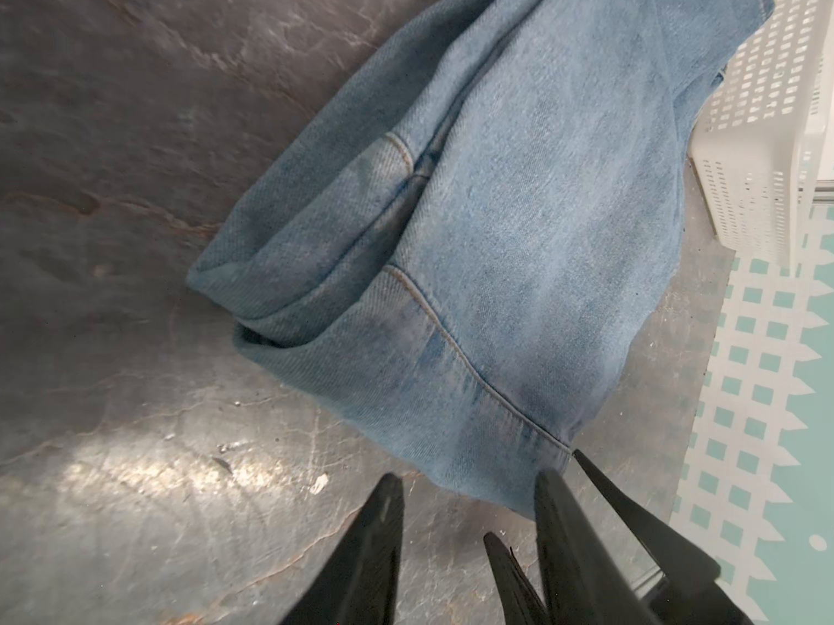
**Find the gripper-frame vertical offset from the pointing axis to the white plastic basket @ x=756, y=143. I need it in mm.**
up: 42

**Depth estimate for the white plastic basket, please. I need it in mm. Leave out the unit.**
370

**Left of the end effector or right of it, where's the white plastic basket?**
right

